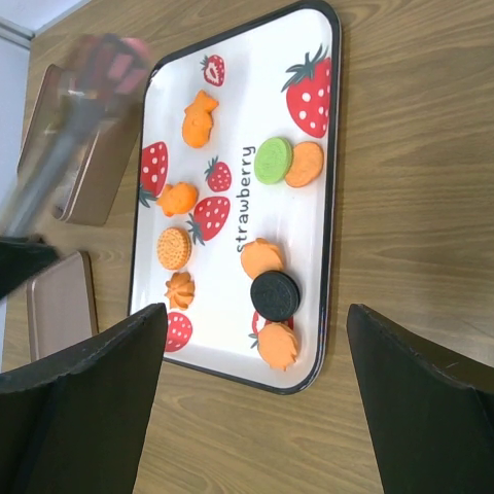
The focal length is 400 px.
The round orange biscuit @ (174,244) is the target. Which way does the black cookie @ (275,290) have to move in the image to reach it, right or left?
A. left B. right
A
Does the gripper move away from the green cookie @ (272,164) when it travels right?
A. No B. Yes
A
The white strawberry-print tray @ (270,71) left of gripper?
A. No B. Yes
A
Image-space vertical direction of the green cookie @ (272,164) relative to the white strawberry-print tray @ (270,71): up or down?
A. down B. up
A
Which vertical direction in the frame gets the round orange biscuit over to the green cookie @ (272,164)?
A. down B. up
B
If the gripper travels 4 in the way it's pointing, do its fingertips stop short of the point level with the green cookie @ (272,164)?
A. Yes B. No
A
